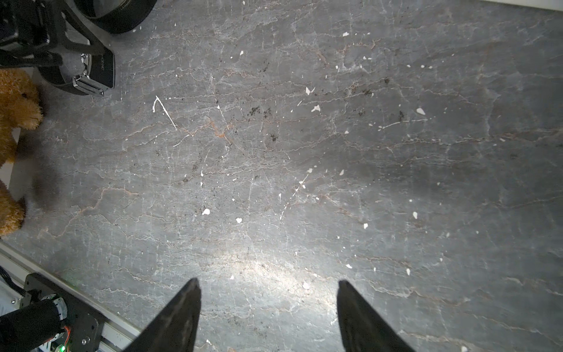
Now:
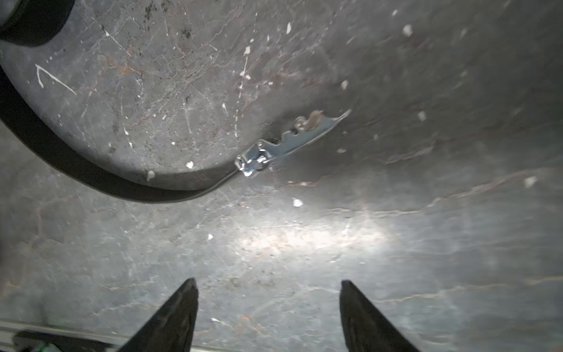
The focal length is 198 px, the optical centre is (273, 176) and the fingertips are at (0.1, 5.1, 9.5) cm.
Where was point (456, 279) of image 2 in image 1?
out of view
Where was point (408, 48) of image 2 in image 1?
[412, 225]
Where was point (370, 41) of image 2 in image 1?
[390, 208]
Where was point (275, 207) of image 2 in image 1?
[288, 280]
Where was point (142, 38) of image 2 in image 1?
[242, 123]
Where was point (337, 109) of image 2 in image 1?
[355, 238]
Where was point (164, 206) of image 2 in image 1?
[207, 238]
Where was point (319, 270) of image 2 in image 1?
[303, 342]
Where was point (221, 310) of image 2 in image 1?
[217, 336]
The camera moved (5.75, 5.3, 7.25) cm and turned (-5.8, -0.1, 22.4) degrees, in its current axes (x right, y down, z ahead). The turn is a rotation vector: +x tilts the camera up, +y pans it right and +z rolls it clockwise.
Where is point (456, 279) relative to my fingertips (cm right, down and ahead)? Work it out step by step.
Match in image 1: out of view, so can't triangulate
Depth by eye ≈ 15.4 cm
Right of the camera ≈ 14.4 cm
Down from the camera ≈ 7.5 cm
From the fingertips = (right, down, depth) - fingertips = (14.4, 7.5, 15.4) - (0.1, 5.1, 9.5) = (14.3, 2.4, 5.9) cm
Between the fingers? no
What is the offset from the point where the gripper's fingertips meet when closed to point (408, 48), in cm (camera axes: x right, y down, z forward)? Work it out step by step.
Match in image 1: (412, 225)
Lens distortion: small, but non-square pixels can throw off triangulation
Depth by eye ≈ 14.2 cm
Right of the camera ≈ 9.8 cm
Down from the camera ≈ -8.6 cm
From the fingertips = (right, down, depth) - fingertips = (9.8, -8.6, 14.2) - (0.1, 5.1, 9.5) = (9.7, -13.7, 4.7) cm
Between the fingers? no
